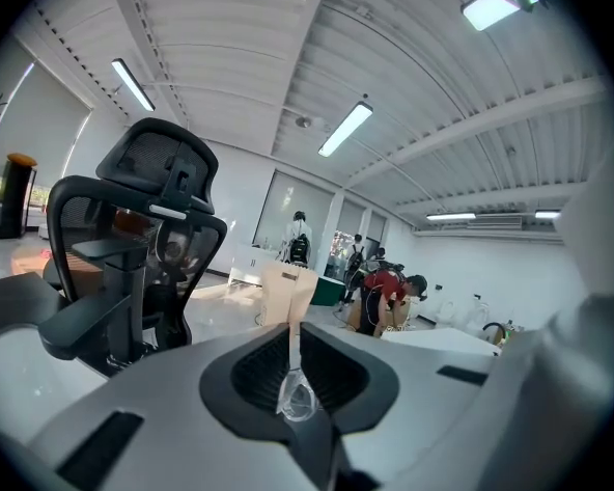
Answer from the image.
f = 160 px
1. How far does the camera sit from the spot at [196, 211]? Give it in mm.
The depth is 356 millimeters.
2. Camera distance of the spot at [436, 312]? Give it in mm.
Roughly 3430 millimeters from the viewpoint.
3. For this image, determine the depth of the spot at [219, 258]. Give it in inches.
Its depth is about 112.2 inches.
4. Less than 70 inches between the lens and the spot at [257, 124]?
no
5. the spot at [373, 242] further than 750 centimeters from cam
no
